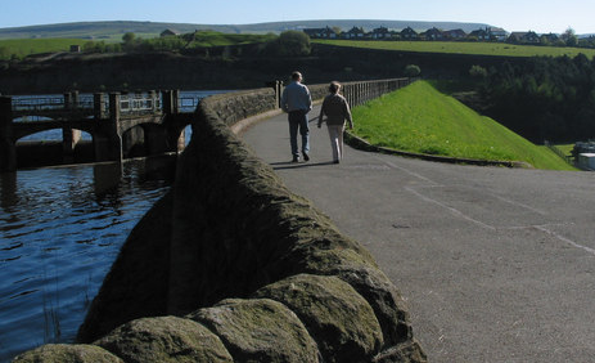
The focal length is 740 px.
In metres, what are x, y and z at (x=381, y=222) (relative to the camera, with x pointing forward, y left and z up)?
(9.49, -1.08, -0.52)

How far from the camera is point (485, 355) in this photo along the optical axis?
4.79 meters

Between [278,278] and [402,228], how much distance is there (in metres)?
5.10

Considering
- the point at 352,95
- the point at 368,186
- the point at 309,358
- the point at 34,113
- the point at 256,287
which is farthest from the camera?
the point at 34,113

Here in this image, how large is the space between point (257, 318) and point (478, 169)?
13.3 meters

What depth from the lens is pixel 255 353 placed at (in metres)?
2.71

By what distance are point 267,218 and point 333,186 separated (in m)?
7.38

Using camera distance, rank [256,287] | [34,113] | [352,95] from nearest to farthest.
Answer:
[256,287]
[352,95]
[34,113]

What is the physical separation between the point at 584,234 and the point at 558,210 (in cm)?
167

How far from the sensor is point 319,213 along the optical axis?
16.4ft

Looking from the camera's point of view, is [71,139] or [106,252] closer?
[106,252]

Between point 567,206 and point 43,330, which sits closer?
point 567,206

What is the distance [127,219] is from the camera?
96.6ft

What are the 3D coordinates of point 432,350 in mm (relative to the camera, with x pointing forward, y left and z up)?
(4908, -903, -1131)

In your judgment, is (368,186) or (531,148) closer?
(368,186)

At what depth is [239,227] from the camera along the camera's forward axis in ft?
19.6

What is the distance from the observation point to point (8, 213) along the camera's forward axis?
31.5 meters

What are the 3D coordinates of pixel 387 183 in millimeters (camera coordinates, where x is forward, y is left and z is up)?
(12992, -1595, -34)

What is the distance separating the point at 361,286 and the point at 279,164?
39.0ft

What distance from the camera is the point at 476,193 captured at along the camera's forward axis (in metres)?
11.9

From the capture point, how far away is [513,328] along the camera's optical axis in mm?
5305

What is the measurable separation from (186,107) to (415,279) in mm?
56722

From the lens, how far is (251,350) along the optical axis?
2704mm
